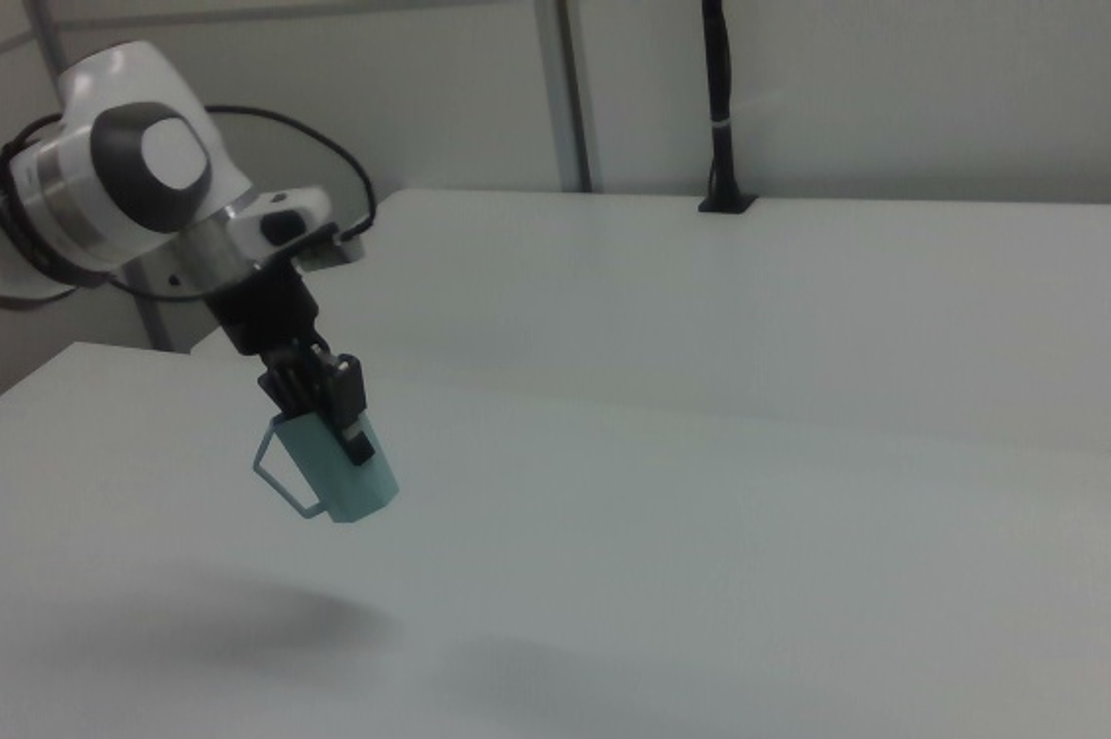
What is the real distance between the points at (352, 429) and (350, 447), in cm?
1.6
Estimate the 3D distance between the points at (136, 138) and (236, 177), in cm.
12.1
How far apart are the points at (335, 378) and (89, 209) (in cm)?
22.4
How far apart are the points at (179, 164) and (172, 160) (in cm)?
0.7
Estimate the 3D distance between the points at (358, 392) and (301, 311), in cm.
7.9
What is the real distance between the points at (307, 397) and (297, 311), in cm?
7.6
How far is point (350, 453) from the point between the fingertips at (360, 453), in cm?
1.4
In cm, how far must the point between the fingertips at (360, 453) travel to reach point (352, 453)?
1.6
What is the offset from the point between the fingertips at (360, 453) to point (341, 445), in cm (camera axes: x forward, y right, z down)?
-0.7, -1.6, -0.7
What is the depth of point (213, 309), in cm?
93.8
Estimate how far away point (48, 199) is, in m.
0.795
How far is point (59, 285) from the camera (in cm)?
84.4
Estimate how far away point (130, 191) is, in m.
0.790
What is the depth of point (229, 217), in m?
0.896
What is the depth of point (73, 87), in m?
0.845
